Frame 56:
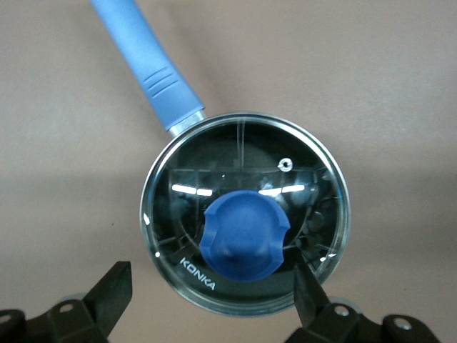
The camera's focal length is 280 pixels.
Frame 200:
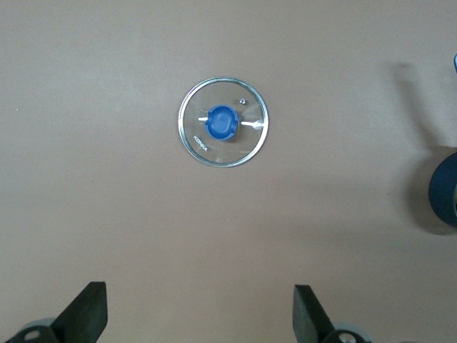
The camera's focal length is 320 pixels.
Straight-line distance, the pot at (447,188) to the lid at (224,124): 0.412m.
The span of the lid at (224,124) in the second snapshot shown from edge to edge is 0.171m.
